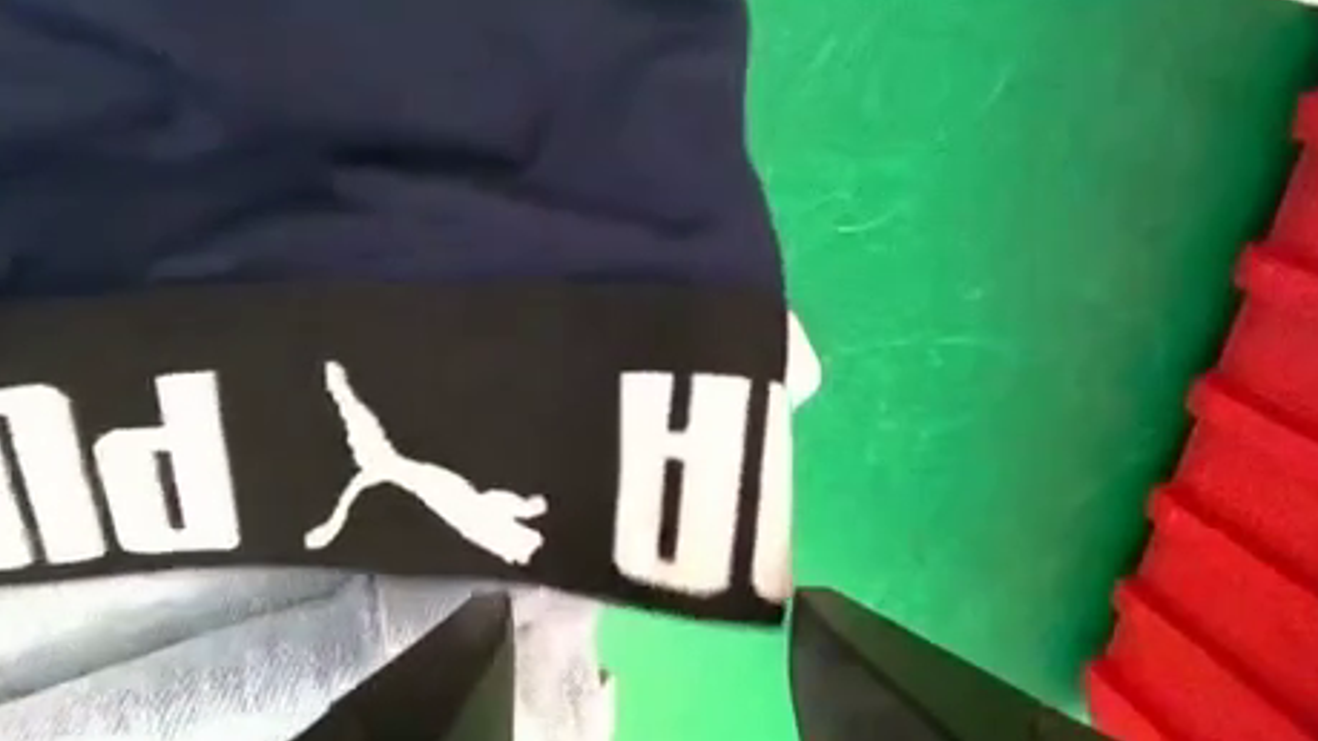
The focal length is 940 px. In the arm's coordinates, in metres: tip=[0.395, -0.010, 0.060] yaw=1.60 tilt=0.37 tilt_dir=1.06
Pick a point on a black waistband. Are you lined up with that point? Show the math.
Black waistband: at (495, 489)
Spot straight below the gripper: (491, 405)
Offset right in the image: about -0.005 m
Offset up in the image: about -0.004 m
Image right, in the arm's axes = (cos(yaw), sin(yaw)) = (cos(1.60), sin(1.60)) = (-0.029, 1.000)
Image up, in the arm's axes = (-sin(yaw), cos(yaw)) = (-1.000, -0.029)
Move = offset right * image right + offset up * image up = -0.005 * (-0.029, 1.000) + (-0.004) * (-1.000, -0.029) = (0.004, -0.005) m
Target = tip + move = (0.395, -0.010) + (0.004, -0.005) = (0.399, -0.015) m
Length of the move = sqrt(0.004^2 + (-0.005)^2) = 0.006 m
Lined up (within 0.02 m)? 0.006 < 0.02, so yes
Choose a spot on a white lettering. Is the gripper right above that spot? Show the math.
White lettering: at (182, 437)
Spot straight below the gripper: (491, 405)
Offset right in the image: about -0.050 m
Offset up in the image: about 0.007 m (measured parallel to the ground, though from here the point appears below the landing spot)
Image right, in the arm's axes = (cos(yaw), sin(yaw)) = (cos(1.60), sin(1.60)) = (-0.029, 1.000)
Image up, in the arm's axes = (-sin(yaw), cos(yaw)) = (-1.000, -0.029)
Move = offset right * image right + offset up * image up = -0.050 * (-0.029, 1.000) + 0.007 * (-1.000, -0.029) = (-0.006, -0.050) m
Target = tip + move = (0.395, -0.010) + (-0.006, -0.050) = (0.389, -0.060) m
Length of the move = sqrt((-0.006)^2 + (-0.050)^2) = 0.050 m
Lined up (within 0.02 m)? 0.050 >= 0.02, so no
